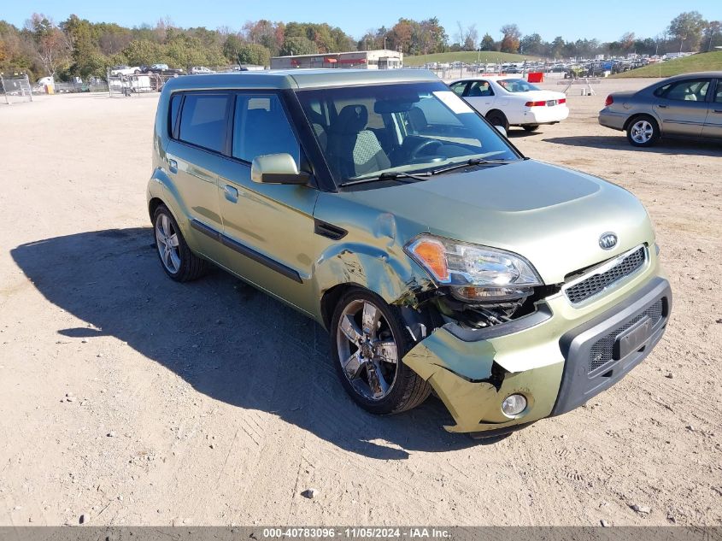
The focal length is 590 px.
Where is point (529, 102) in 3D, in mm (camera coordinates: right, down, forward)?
(4288, -4266, 14906)

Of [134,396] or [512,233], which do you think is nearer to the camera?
[512,233]

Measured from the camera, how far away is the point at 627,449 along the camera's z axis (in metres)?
3.09

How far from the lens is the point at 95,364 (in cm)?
427

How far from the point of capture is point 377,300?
10.3 ft

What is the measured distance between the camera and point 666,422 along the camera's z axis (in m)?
3.28

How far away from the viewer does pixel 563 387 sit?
2803 millimetres

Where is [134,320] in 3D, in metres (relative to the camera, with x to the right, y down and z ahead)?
(-1.93, 0.42, 4.98)

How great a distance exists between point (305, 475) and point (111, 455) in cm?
113

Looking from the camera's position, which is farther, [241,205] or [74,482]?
[241,205]

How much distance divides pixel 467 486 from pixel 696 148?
39.8 ft

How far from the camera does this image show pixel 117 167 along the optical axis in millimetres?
12359

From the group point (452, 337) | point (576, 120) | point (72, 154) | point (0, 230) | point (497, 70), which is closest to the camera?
point (452, 337)

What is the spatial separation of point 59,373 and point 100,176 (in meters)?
8.21

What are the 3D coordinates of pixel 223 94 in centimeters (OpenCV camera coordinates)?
(-108, -138, 460)

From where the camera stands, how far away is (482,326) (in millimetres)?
2820

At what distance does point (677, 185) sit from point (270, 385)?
7.66 meters

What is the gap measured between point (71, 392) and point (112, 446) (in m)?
0.79

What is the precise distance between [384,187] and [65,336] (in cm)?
304

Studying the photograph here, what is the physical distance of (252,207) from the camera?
4.09 metres

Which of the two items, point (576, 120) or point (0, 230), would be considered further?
point (576, 120)

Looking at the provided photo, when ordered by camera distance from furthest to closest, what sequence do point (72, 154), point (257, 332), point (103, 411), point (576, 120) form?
point (576, 120), point (72, 154), point (257, 332), point (103, 411)

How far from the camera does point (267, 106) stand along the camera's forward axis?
13.2 feet
